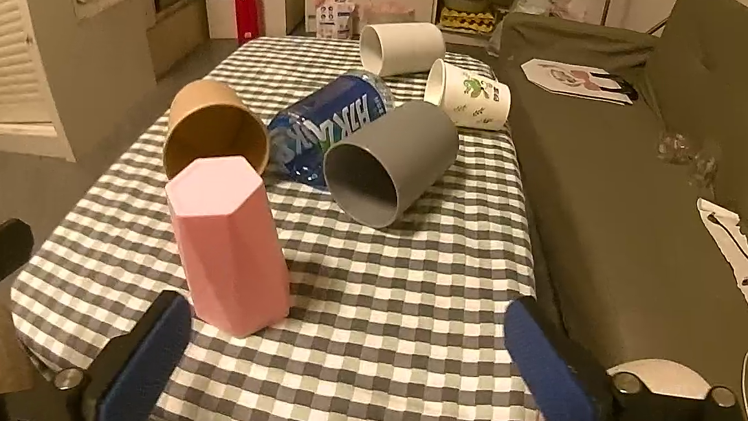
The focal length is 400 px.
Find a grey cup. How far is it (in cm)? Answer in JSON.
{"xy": [408, 153], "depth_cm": 28.2}
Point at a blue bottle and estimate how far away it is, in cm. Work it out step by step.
Position in the image: (354, 100)
Opposite edges: (283, 173), (366, 72)
Apparent size = √((366 - 283)² + (173 - 72)²) = 131 px
True size ≈ 11.9 cm
Distance from the camera = focal length × true size / apparent size = 400 × 11.9 / 131 = 36.3 cm
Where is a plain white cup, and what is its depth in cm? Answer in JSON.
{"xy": [390, 47], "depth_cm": 48.0}
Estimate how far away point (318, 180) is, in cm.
33.4
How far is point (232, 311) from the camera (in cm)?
21.4
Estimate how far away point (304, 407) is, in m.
0.194
